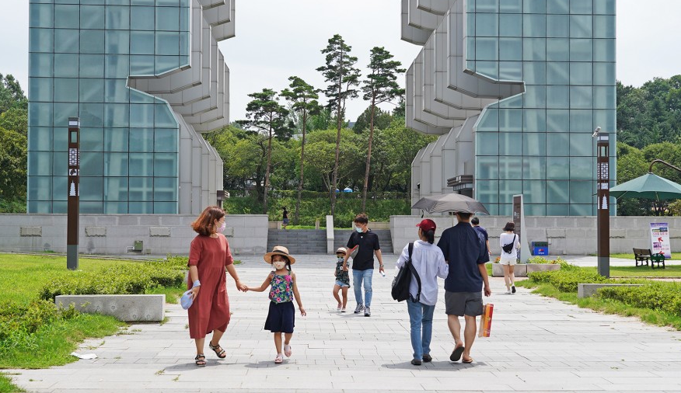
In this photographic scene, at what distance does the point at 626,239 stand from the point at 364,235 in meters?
28.7

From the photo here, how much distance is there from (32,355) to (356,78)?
202ft

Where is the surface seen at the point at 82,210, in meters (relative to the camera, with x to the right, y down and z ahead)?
(-13.27, 0.70, 42.23)

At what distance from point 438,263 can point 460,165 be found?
39397 millimetres

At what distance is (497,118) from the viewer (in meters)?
43.4

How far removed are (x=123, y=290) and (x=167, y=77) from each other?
3780cm

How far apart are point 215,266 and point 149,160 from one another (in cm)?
3418

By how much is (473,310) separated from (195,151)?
142 ft

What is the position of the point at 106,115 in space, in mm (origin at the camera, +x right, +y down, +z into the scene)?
(-12095, -4205, 42418)

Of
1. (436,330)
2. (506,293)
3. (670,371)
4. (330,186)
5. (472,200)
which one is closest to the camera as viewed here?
(670,371)

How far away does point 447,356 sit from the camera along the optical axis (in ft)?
34.1

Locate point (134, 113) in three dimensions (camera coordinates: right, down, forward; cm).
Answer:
(-1072, -430, 4256)

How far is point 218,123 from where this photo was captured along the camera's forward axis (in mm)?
62787

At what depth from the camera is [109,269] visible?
18.0 m

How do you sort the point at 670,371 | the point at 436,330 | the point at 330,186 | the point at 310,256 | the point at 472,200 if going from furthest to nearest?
the point at 330,186 → the point at 310,256 → the point at 472,200 → the point at 436,330 → the point at 670,371

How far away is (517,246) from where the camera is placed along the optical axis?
20387 mm

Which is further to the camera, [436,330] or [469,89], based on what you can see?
[469,89]

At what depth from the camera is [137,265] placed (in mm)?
19255

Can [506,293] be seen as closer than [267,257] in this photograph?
No

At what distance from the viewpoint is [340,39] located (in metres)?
68.4

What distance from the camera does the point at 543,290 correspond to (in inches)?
775

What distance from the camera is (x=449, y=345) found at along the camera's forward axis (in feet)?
37.2
